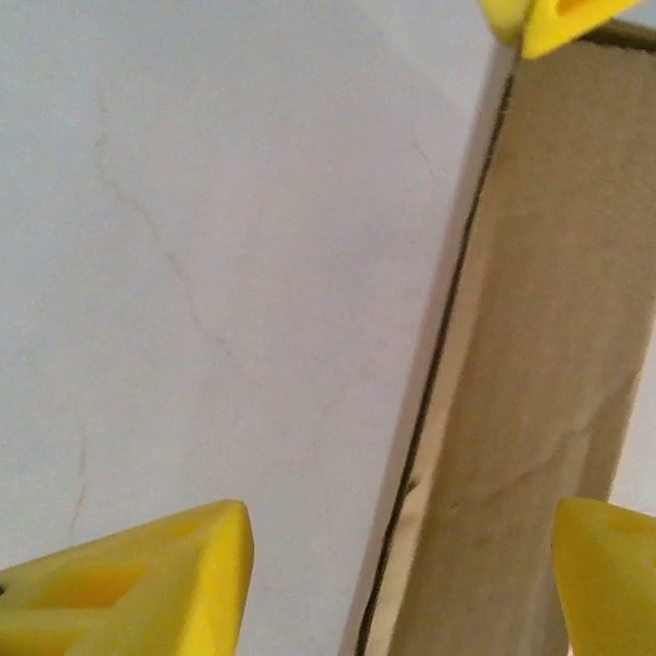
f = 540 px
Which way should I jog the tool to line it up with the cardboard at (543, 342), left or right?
right
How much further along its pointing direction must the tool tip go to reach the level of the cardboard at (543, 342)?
1.9in
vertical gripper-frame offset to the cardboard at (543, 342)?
up 0.4in
